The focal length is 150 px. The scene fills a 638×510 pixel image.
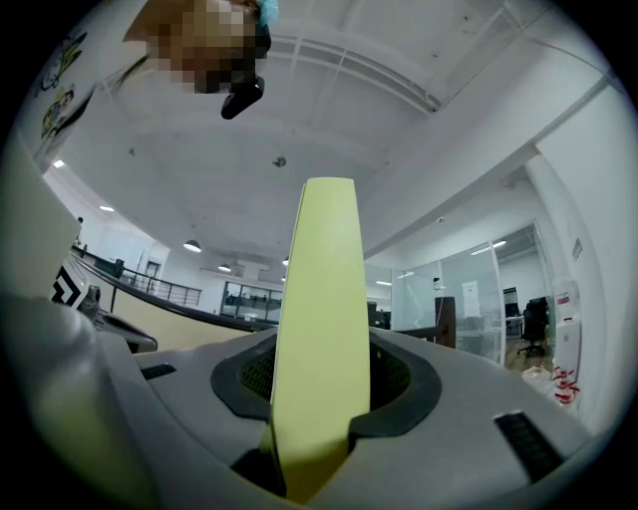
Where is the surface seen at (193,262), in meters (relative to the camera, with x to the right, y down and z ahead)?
(-6.067, 0.386, 5.570)

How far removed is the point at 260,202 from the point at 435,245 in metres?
4.530

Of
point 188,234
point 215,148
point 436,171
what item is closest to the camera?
point 436,171

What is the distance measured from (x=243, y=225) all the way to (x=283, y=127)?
3.550 m

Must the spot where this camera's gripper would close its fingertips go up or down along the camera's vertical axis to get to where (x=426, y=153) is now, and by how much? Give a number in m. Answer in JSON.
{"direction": "up", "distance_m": 1.290}

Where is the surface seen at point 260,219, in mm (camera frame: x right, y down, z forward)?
(-1994, -1048, 4288)

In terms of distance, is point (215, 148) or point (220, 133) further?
point (215, 148)

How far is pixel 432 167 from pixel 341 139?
1469mm

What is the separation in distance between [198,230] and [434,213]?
679.4 cm

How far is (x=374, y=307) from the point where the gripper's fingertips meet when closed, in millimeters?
2506

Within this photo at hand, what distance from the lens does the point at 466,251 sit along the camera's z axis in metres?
2.411

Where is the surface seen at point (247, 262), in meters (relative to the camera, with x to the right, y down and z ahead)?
(-3.367, 0.361, 5.996)

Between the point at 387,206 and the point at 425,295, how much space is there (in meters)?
2.527

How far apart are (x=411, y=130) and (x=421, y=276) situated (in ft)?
10.619

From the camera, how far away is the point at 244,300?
5888mm

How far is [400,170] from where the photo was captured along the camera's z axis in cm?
193.4

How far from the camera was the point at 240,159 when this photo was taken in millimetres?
2472

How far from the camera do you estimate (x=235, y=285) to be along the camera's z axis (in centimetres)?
600.9

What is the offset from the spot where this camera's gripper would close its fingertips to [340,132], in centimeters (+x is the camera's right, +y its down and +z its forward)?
(22.6, -195.0, 186.5)

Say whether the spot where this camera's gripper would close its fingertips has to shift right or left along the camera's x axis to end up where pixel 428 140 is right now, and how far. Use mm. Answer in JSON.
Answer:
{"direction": "right", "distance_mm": 1275}

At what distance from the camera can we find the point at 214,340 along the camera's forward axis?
1.750ft

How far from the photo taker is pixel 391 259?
13.665 ft

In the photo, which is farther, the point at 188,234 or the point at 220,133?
the point at 188,234

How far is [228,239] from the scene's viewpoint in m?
5.397

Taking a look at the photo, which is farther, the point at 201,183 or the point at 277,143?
the point at 201,183

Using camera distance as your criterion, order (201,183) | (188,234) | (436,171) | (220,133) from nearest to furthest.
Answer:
(436,171) → (220,133) → (201,183) → (188,234)

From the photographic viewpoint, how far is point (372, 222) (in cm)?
253.3
